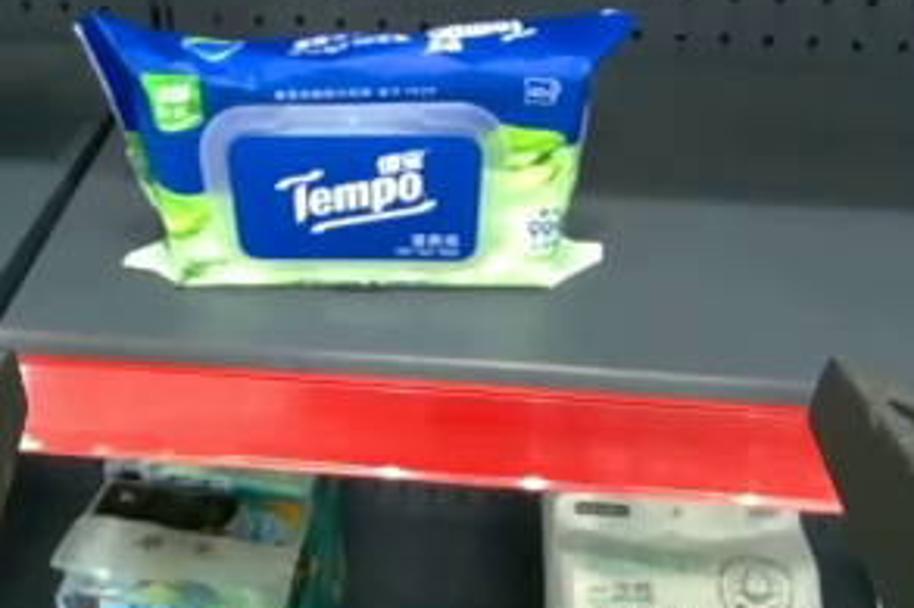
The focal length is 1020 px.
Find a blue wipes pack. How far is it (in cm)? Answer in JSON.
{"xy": [354, 157], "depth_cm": 39.0}
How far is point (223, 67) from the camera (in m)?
0.378
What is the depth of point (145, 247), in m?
0.456
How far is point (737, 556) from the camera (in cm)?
70.3
